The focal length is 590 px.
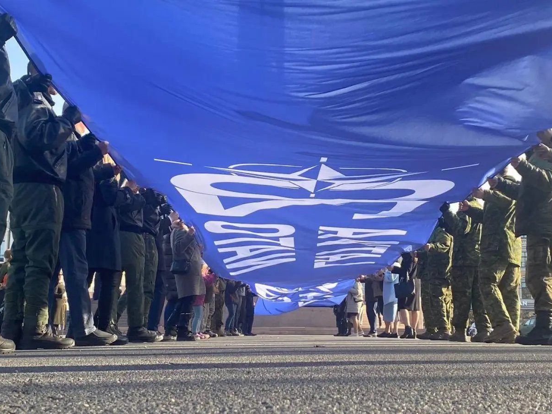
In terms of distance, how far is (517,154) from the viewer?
5445mm

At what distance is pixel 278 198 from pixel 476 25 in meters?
3.24

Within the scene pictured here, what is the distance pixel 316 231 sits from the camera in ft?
25.2

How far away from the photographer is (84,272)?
15.1 ft

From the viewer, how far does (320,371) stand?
2.34 m

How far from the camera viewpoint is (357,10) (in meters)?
3.49

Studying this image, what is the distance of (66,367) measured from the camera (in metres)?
2.52

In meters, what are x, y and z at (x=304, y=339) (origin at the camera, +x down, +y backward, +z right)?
(2.32, -10.24, 0.50)

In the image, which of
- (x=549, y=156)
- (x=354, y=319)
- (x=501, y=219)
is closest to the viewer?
(x=549, y=156)

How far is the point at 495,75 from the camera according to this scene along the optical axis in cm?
410

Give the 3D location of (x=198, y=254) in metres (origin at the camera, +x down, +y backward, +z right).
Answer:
(0.58, -7.17, -0.94)

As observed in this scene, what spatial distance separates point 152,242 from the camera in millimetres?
7087

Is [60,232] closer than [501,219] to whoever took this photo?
Yes

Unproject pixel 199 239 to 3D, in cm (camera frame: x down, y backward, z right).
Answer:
(46, -847, -109)

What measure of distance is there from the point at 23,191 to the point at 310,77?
2.10m

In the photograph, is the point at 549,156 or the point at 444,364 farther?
the point at 549,156

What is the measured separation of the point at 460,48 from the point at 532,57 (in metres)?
0.61

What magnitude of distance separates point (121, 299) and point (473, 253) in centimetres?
437

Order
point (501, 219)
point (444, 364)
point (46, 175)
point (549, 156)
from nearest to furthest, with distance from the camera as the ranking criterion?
point (444, 364)
point (46, 175)
point (549, 156)
point (501, 219)

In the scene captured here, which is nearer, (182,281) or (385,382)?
(385,382)

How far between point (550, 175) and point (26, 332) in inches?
182

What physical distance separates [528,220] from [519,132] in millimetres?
961

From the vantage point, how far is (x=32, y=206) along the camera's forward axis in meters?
4.02
